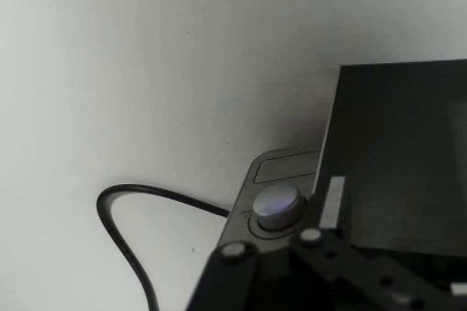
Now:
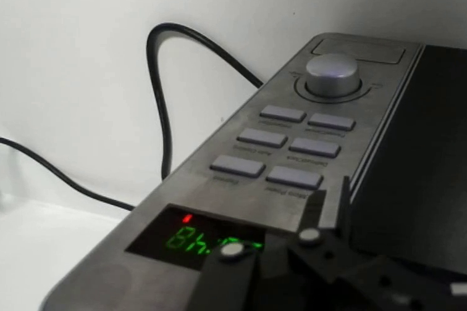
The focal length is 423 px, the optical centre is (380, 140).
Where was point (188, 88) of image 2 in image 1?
[152, 234]
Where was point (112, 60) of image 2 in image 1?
[70, 233]
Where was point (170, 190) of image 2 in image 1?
out of view
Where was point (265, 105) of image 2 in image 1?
hidden
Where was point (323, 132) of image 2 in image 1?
hidden
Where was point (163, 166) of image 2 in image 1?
[152, 308]
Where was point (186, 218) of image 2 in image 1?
out of view
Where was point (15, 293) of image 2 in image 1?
out of view
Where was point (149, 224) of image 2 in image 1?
out of view
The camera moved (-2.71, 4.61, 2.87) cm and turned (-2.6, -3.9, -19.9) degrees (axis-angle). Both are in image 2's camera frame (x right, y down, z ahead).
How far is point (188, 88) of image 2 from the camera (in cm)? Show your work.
Same point in image 1: (152, 234)
Lens distortion: small
Without the rotation = (152, 234) rotated by (2.6, 3.9, 19.9) degrees = (174, 137)
Disparity in y = 137 - 88 = 49 px
Pixels from centre = 137 - 140 = -3 px
Depth = (focal length · move down - pixels from centre · move ahead) / disparity = (423 · 4.61 - (-3) · 2.87) / 49 = (1950.03 - (-8.61)) / 49 = 1958.64 / 49 = 40.0 cm
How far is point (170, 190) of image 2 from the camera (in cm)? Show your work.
Same point in image 1: out of view, so can't triangulate
Depth by eye ≈ 17.5 cm
